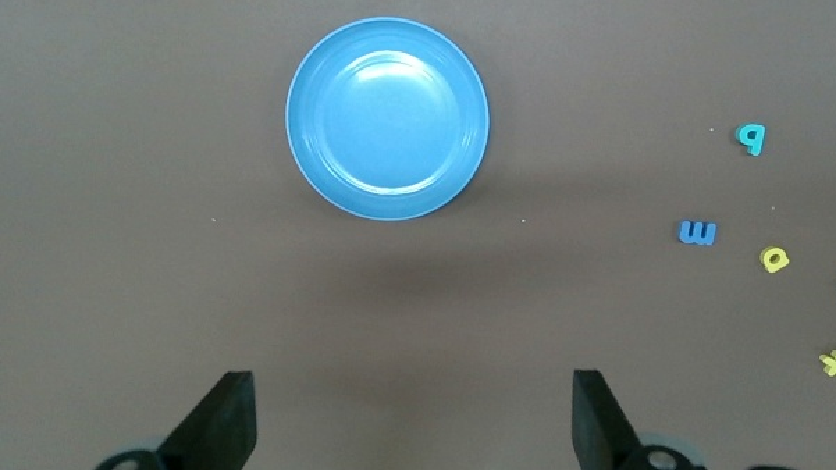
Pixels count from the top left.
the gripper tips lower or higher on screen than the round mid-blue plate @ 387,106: Lower.
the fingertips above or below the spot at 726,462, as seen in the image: Above.
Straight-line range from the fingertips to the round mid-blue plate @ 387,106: 0.402 meters.
